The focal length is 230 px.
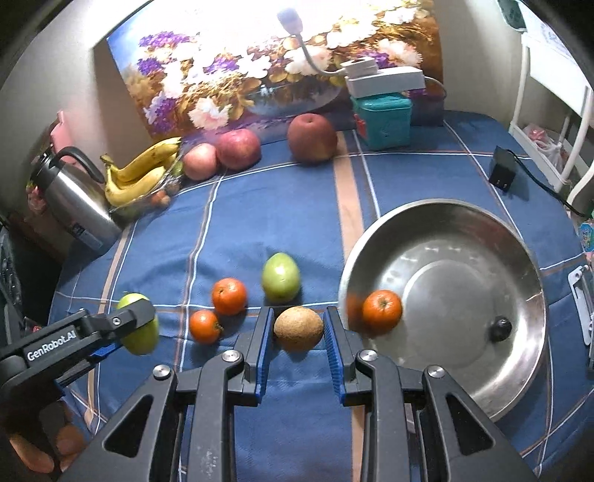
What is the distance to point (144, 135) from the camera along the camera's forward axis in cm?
36.1

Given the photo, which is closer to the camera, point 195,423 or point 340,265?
point 195,423

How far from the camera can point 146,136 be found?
1.198ft

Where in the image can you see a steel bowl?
[520,260]

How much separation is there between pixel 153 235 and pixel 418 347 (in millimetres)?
421

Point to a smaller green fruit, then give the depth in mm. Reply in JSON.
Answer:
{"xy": [280, 277], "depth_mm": 210}

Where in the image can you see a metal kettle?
[74,200]

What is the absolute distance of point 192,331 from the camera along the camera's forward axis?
8.17 inches

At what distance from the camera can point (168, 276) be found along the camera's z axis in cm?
28.8

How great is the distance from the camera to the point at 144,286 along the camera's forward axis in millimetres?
292

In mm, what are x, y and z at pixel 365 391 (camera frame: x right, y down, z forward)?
(24, 46, 64)

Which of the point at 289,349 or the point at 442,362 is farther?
the point at 442,362

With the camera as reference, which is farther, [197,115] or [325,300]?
[197,115]

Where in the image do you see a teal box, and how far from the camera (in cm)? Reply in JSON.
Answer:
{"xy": [384, 121], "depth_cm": 26.5}

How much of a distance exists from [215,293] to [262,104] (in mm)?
324

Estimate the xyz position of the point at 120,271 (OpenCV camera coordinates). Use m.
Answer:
(-0.323, 0.031, 0.329)

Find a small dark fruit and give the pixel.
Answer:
(500, 328)

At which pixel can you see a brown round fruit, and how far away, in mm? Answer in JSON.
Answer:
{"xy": [298, 328], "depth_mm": 104}

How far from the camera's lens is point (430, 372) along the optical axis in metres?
0.06

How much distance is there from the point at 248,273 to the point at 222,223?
9.7 centimetres

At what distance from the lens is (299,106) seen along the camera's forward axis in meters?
0.33

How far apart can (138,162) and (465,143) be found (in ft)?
1.99

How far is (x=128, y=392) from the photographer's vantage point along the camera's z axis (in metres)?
0.21
